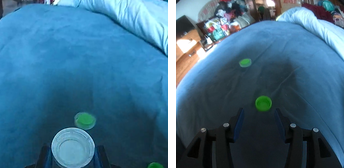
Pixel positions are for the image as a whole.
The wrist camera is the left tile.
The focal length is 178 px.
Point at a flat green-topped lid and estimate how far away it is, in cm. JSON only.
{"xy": [85, 120], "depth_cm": 32.6}
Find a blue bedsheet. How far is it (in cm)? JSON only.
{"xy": [13, 85], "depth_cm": 38.9}
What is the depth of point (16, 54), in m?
0.501
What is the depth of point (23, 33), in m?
0.630
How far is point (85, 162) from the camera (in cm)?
11.0
